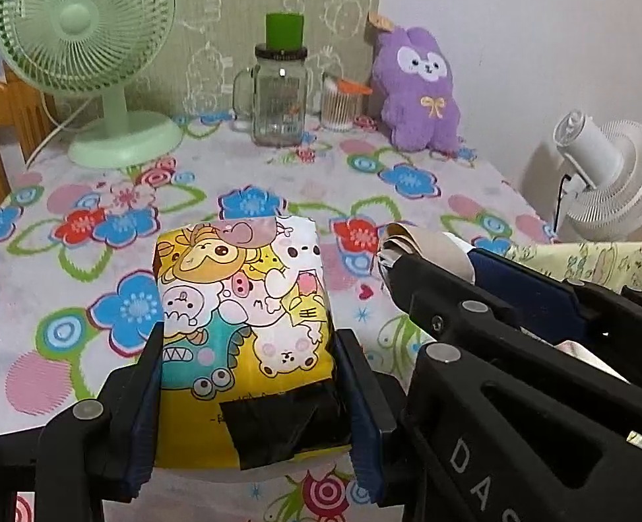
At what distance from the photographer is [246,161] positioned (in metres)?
0.519

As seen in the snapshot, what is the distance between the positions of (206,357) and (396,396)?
4.7 centimetres

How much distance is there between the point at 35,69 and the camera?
1.105ft

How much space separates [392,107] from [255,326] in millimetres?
561

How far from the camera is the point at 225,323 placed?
102 mm

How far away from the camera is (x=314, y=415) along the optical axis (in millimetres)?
96

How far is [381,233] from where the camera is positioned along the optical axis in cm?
43.0

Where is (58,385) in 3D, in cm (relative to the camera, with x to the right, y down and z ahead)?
(-18.6, 9.6, 24.1)

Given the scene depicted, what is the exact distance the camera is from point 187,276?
10.7 cm

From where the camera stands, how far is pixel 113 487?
60 millimetres

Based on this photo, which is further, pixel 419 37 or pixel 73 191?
pixel 419 37

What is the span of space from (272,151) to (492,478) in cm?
54.0

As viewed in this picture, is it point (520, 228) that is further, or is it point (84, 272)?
point (520, 228)

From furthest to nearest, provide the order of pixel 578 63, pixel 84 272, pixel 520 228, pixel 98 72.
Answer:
pixel 578 63 > pixel 520 228 > pixel 98 72 > pixel 84 272

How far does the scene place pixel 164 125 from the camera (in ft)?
1.772

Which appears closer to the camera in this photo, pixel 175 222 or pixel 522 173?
pixel 175 222

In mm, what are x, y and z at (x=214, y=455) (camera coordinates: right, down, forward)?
(-23, 47, 86)

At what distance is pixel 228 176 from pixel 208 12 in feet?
0.964

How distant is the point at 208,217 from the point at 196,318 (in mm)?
334

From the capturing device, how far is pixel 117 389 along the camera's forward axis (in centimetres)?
8.2

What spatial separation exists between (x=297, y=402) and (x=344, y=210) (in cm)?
37.2

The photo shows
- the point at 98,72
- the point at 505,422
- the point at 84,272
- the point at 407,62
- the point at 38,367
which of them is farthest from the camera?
the point at 407,62

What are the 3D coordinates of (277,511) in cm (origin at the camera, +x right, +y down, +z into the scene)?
(-1.9, 15.0, 20.8)
